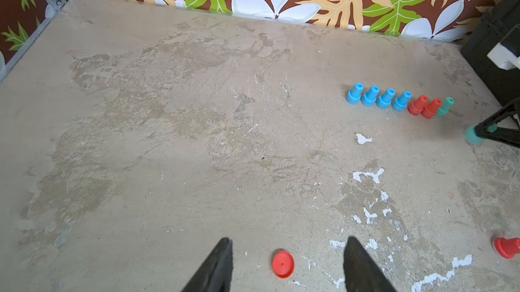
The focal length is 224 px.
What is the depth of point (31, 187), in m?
0.262
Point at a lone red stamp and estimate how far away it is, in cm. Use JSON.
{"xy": [508, 246], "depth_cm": 32.2}
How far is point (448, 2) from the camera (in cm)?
62.6
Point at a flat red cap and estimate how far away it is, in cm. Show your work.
Position in the image: (282, 264)
Edges: (275, 256), (292, 273)
Span in the image = √((292 - 275)² + (273 - 256)²) = 24 px
True span ≈ 2.9 cm
Distance = focal length · true span / span in the image = 224 · 2.9 / 24 = 27.1 cm
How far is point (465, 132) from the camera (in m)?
0.470
